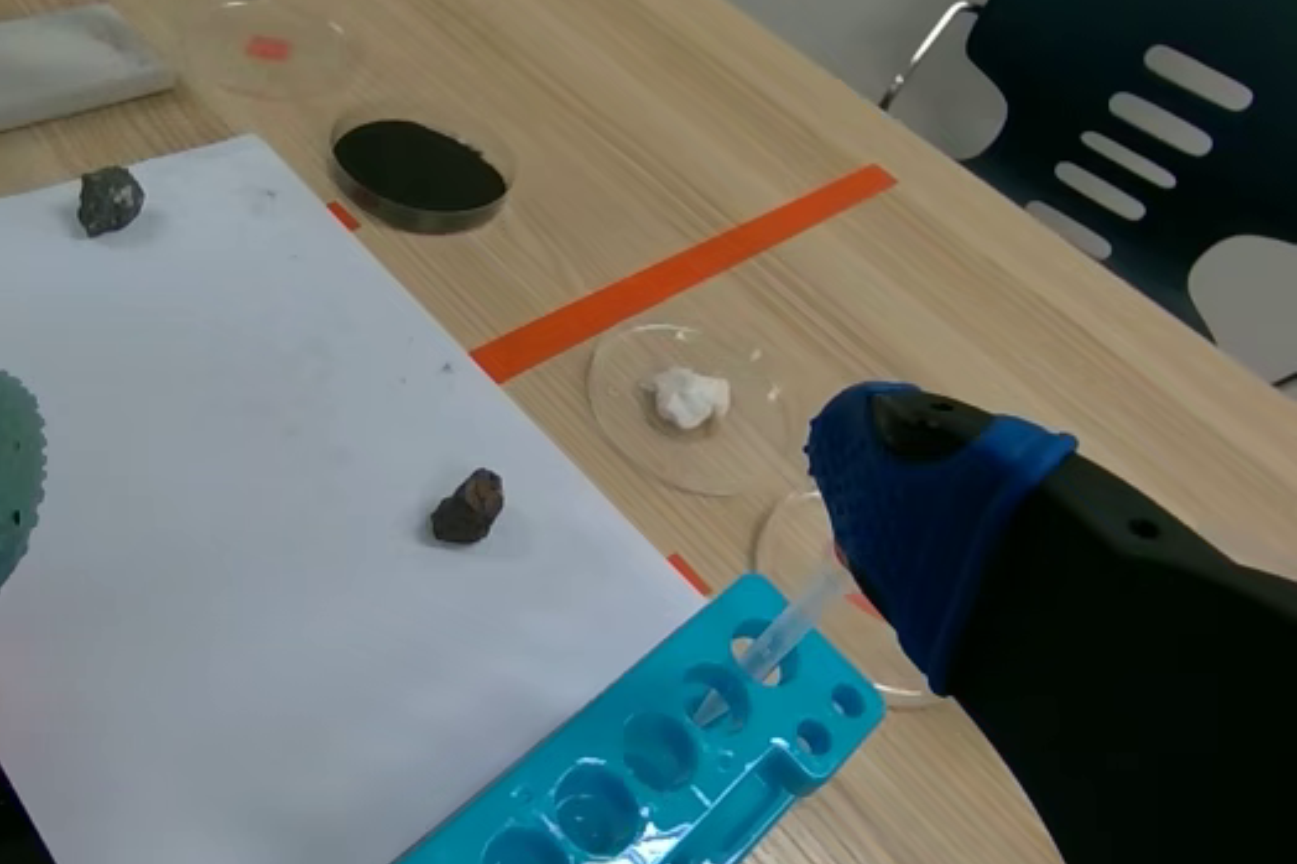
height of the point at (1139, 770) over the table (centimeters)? 22.5 centimetres
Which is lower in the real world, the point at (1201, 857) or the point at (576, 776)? the point at (576, 776)
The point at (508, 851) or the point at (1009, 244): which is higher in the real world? the point at (508, 851)
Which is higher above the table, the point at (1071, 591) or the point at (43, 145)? the point at (1071, 591)
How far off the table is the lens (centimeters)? 28.6 centimetres
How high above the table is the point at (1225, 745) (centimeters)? 23.4 centimetres
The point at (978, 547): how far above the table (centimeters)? 22.2 centimetres
